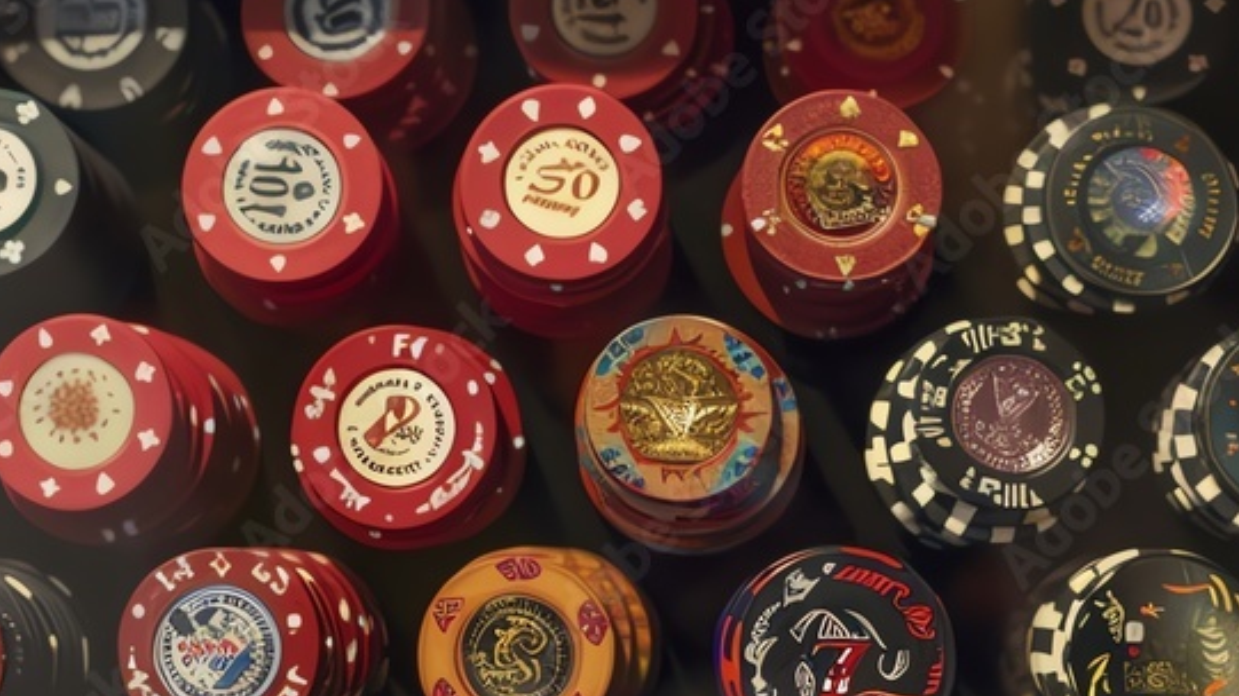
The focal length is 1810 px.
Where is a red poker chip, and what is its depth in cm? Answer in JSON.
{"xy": [406, 436], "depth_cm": 29.8}
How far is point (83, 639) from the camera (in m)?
0.308
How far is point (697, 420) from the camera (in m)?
0.292
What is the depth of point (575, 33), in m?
0.317
